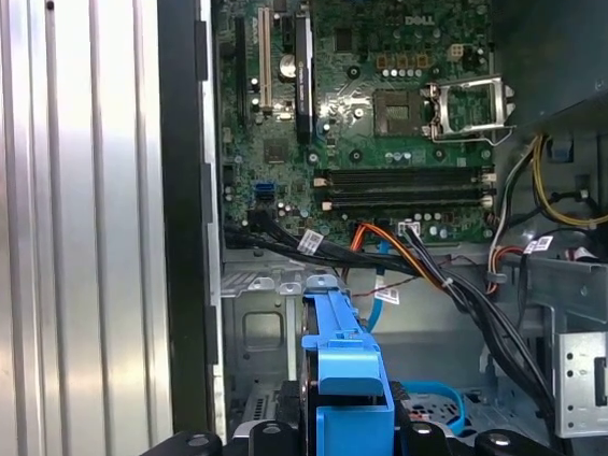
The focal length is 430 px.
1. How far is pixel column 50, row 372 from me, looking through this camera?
roughly 15.5 in
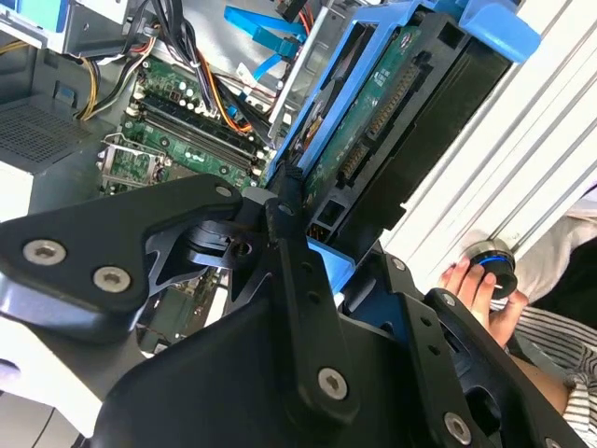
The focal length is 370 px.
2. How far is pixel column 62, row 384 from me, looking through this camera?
roughly 2.5 in
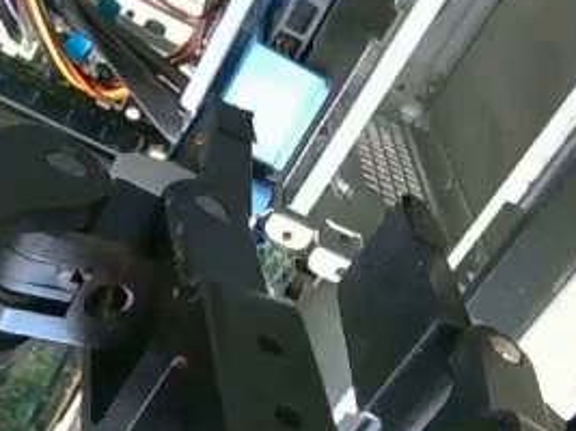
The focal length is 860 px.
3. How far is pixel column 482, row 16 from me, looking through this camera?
roughly 14.0 in
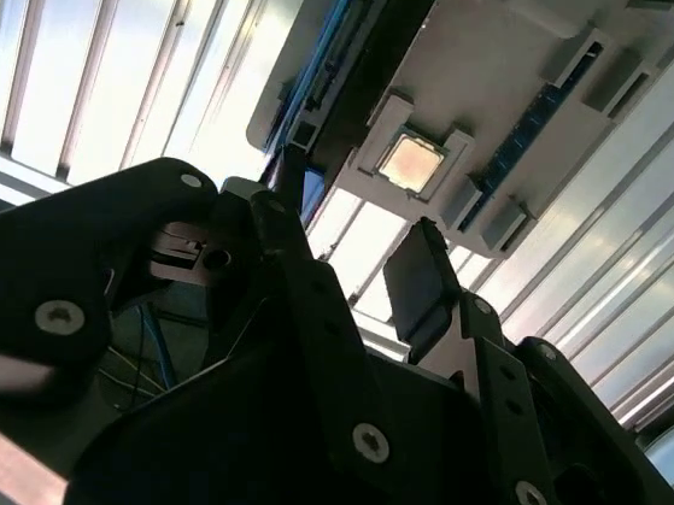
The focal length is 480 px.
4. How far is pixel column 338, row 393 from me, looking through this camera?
roughly 2.8 in
